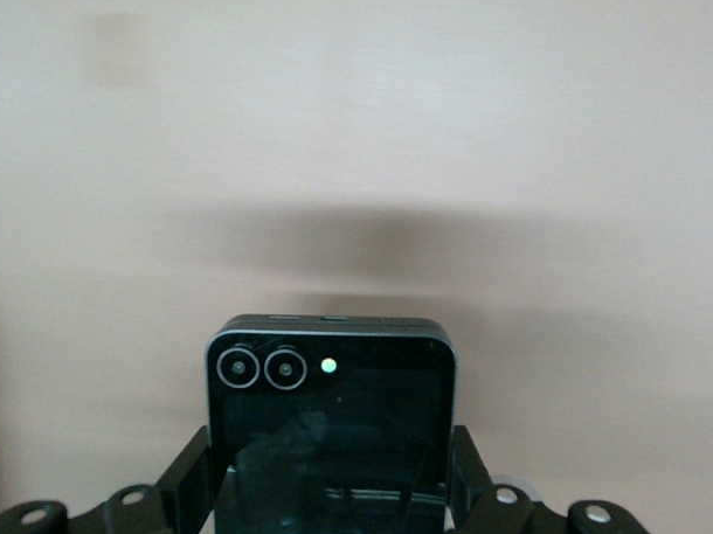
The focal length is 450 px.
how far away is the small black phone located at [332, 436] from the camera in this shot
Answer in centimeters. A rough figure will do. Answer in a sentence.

The camera is separated from the small black phone located at [332, 436] by 13 centimetres.

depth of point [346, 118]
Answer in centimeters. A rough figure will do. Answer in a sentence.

Point [346, 118] sits 20 centimetres from the camera.

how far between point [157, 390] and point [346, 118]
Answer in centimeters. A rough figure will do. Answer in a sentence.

Point [157, 390] and point [346, 118] are 16 centimetres apart.

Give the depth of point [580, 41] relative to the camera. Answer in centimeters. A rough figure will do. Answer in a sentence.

Point [580, 41] sits 18 centimetres from the camera.

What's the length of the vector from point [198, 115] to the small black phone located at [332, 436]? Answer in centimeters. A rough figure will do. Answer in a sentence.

Measured in 3D, the distance from point [198, 115] to the small black phone located at [332, 436] is 15 centimetres.

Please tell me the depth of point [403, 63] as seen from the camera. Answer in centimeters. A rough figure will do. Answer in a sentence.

The camera depth at point [403, 63] is 19 centimetres.

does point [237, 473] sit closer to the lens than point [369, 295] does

yes

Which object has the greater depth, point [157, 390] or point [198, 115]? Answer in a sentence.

Between point [198, 115] and point [157, 390], the one that lies farther from the camera is point [157, 390].

